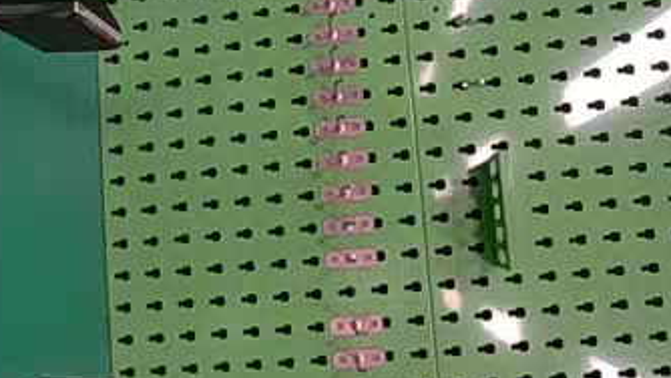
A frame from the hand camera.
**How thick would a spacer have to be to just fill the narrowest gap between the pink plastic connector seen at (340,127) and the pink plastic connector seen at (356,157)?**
2.1 cm.

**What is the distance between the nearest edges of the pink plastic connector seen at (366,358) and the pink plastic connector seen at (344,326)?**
2.0 cm.

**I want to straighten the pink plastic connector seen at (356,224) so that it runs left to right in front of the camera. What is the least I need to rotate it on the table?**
0 degrees.

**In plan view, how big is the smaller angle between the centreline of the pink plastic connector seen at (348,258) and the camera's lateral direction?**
0 degrees.

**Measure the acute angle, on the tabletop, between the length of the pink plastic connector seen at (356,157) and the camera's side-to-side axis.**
0 degrees.

